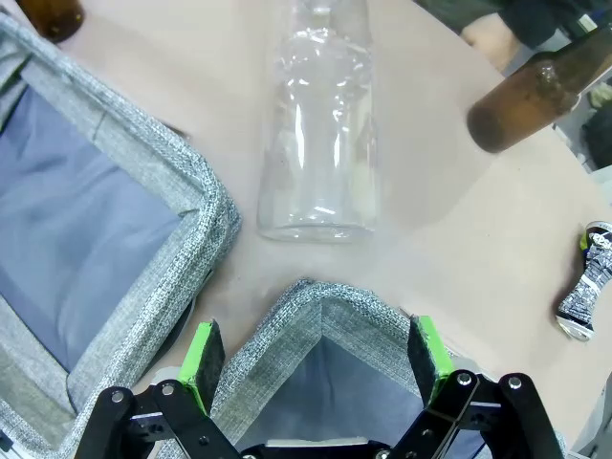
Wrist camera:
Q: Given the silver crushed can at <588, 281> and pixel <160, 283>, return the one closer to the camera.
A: Pixel <160, 283>
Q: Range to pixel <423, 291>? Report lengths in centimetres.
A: About 27.6 centimetres
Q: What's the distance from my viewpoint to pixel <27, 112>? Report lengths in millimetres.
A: About 224 millimetres
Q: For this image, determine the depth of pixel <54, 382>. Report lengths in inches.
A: About 7.9 inches
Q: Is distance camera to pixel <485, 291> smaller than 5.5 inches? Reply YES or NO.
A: NO
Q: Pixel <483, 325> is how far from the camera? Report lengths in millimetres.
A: About 281 millimetres
